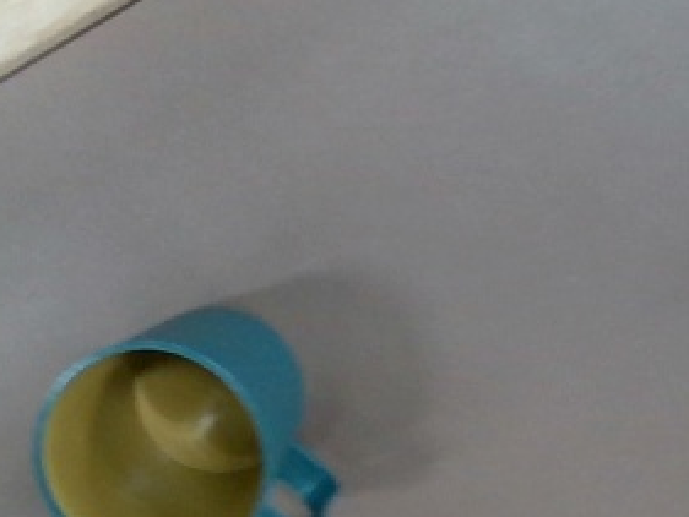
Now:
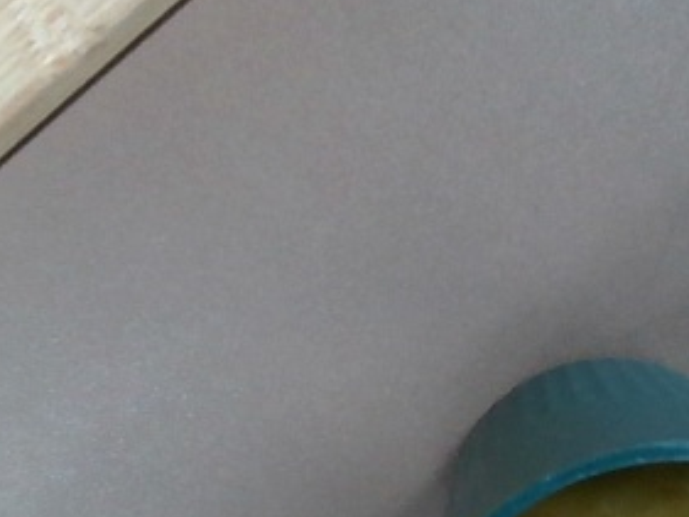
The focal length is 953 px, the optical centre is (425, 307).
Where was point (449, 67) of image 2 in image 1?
[166, 133]
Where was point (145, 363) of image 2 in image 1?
out of view
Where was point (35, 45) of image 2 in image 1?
out of view
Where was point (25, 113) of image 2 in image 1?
out of view
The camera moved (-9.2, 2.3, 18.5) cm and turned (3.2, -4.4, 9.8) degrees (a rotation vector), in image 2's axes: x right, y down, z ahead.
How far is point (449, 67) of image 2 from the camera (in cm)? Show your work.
In image 1: (166, 133)
Lens distortion: small
Corrected for the turn = (166, 133) rotated by (-3.2, 4.4, -9.8) degrees = (224, 229)
Disparity in x = 224 - 449 = -225 px
Pixels from centre = 224 - 425 = -201 px
Depth = (focal length * move right - pixels from centre * move ahead) / disparity = (953 * (-9.2) - (-201) * 18.5) / (-225) = (-8767.6 - (-3718.5)) / (-225) = -5049.1 / (-225) = 22.4 cm
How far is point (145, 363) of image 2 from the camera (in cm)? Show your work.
In image 1: out of view, so can't triangulate
Estimated depth ~ 23.6 cm
